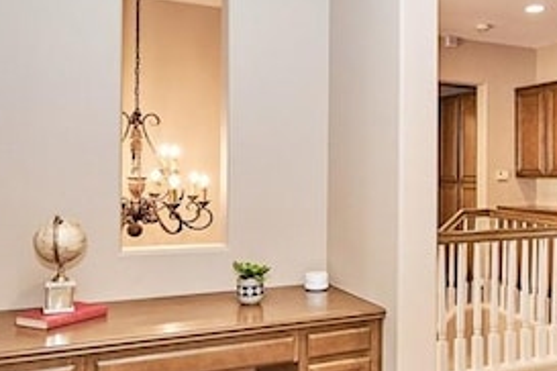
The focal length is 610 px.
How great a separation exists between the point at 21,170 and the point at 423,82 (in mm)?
1603

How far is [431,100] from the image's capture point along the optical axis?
231 centimetres

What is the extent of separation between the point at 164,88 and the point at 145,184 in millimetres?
1091

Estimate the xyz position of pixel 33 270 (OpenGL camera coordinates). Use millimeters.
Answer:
(-928, -324, -2648)

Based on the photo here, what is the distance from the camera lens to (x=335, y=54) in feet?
9.42

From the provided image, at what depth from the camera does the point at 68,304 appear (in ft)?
8.14

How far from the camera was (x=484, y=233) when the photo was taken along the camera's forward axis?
353 centimetres

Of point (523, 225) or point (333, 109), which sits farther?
point (523, 225)

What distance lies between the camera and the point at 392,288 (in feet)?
7.80

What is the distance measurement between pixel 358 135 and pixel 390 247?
54cm

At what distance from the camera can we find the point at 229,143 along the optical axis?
2852mm

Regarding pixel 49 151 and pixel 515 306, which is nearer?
pixel 49 151

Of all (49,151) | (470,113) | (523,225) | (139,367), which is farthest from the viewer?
(470,113)

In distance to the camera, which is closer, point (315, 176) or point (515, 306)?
point (315, 176)

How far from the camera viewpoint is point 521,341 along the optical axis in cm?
357

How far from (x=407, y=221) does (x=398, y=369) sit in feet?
1.90

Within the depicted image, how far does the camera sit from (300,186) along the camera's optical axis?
296 cm

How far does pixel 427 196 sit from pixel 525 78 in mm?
4879

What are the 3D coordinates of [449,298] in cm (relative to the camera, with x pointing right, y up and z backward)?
(103, -67, -355)

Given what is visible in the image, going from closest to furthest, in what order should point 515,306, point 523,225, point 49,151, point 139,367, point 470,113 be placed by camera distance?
point 139,367 < point 49,151 < point 515,306 < point 523,225 < point 470,113

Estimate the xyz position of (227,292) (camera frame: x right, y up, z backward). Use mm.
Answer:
(-204, -474, -2856)

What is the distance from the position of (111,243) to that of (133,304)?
0.27 metres

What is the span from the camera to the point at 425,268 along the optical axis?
236 centimetres
